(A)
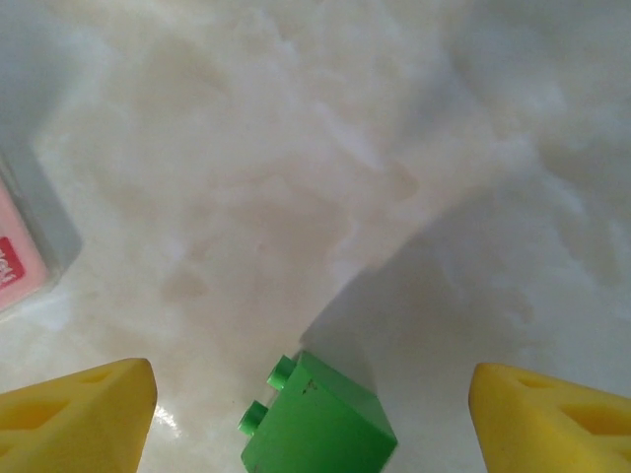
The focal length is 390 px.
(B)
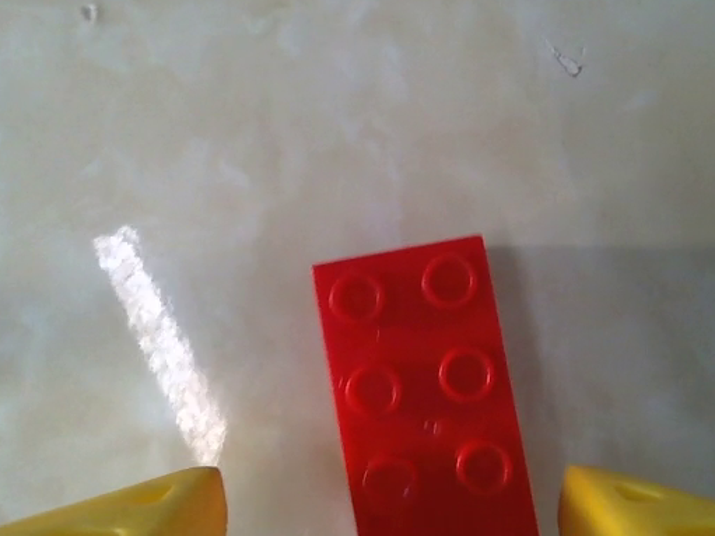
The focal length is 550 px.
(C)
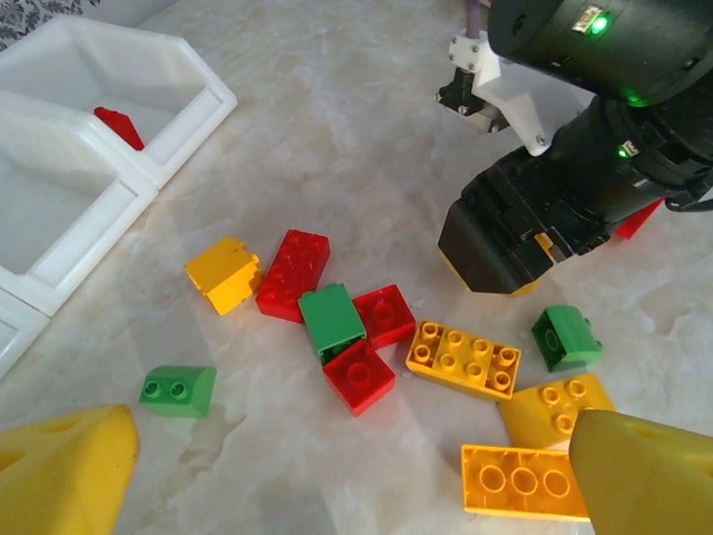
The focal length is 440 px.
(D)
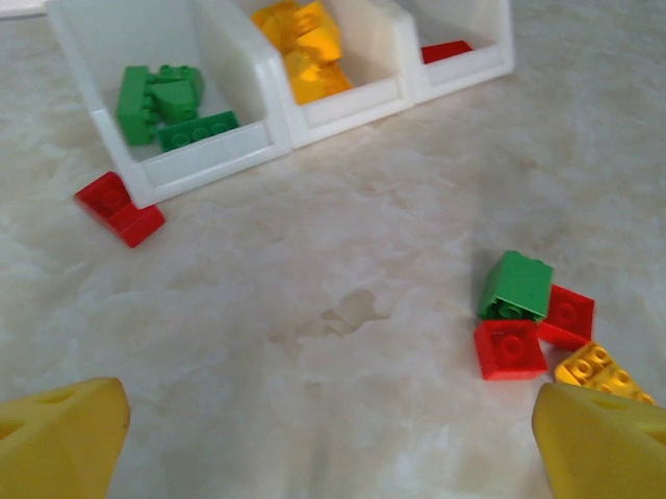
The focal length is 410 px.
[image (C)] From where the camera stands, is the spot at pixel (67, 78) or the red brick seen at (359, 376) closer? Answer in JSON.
{"estimate": "red brick seen at (359, 376)"}
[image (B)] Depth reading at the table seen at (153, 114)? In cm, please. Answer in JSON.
{"estimate_cm": 12.4}
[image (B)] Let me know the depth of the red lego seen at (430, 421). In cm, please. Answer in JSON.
{"estimate_cm": 9.3}
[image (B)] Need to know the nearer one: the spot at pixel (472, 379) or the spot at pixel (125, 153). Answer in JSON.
{"estimate": "spot at pixel (472, 379)"}
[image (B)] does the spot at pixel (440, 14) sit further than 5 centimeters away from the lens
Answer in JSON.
{"estimate": true}
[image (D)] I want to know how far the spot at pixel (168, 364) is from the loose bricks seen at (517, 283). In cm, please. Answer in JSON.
{"estimate_cm": 22.1}
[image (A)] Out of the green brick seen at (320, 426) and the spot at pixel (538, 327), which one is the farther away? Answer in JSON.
{"estimate": "spot at pixel (538, 327)"}
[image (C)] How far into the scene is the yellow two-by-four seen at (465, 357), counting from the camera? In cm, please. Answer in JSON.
{"estimate_cm": 26.3}
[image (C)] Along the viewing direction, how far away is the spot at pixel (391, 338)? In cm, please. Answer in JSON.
{"estimate_cm": 27.8}
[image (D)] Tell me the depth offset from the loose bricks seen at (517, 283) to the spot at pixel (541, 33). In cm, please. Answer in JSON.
{"estimate_cm": 22.6}
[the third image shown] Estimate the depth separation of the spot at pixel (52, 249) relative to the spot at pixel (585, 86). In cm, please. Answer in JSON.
{"estimate_cm": 13.7}
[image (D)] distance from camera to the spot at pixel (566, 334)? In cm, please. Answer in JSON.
{"estimate_cm": 24.9}
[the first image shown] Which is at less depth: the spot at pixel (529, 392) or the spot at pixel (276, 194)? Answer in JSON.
{"estimate": "spot at pixel (529, 392)"}
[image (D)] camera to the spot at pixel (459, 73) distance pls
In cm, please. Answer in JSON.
{"estimate_cm": 36.6}
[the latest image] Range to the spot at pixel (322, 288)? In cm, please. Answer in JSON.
{"estimate_cm": 28.1}
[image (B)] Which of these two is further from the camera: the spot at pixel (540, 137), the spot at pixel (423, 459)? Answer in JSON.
{"estimate": "spot at pixel (540, 137)"}
